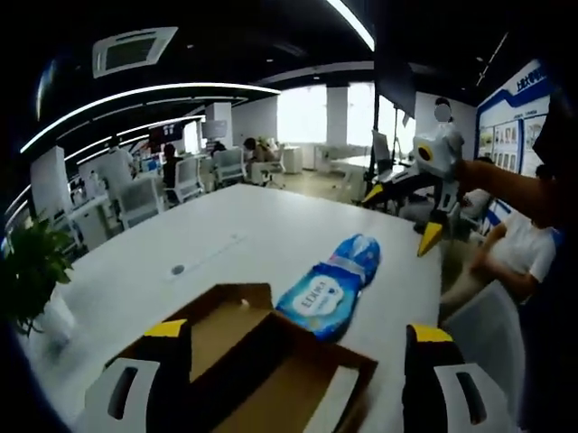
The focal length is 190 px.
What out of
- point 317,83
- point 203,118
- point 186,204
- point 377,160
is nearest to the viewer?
point 377,160

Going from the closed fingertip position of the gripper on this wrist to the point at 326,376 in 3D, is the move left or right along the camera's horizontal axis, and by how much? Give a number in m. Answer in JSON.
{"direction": "right", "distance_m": 0.044}

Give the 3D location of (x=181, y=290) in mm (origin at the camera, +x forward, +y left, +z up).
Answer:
(383, 280, -128)

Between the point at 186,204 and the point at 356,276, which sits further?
the point at 186,204

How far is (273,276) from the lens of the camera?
1.435 feet

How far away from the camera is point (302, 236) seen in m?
0.595

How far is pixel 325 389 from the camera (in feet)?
0.685

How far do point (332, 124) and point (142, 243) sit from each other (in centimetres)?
468.5

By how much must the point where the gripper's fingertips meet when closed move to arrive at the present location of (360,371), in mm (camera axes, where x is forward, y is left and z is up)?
(59, -79, -116)

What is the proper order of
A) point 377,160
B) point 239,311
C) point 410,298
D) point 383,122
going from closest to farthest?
point 239,311
point 410,298
point 377,160
point 383,122

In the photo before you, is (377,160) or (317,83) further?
(317,83)

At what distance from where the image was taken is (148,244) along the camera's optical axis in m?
0.561

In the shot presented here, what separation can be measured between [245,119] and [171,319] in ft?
20.941

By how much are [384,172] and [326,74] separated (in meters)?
4.052

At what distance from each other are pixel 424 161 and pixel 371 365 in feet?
0.951

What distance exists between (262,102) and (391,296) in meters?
6.041

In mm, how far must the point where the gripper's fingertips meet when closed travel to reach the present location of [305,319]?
189

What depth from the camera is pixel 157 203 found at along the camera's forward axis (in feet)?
5.152

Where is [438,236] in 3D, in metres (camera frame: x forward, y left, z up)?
(0.212, -0.192, 0.000)

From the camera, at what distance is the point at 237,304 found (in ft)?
1.012

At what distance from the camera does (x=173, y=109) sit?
13.386ft

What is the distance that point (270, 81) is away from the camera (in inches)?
138.98

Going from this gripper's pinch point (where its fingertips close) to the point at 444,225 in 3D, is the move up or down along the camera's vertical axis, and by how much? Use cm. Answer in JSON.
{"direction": "up", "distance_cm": 6.7}

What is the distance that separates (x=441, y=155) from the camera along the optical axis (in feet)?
0.627

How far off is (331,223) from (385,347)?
1.565ft

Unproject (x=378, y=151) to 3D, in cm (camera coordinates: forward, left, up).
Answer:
(83.6, -40.4, 43.2)

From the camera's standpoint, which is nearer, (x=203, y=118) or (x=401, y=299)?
(x=401, y=299)
